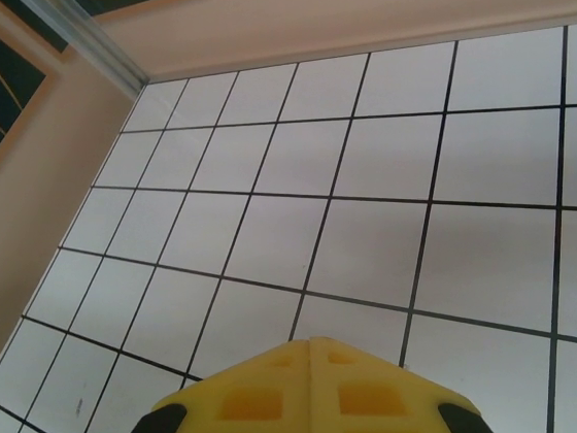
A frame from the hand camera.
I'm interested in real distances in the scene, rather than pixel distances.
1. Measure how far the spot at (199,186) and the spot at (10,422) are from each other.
~34.4 cm
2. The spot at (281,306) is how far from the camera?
~38.3 cm
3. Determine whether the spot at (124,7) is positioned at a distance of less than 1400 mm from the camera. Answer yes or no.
yes
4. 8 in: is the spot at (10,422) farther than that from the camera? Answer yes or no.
yes
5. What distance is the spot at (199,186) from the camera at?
~51.3 cm
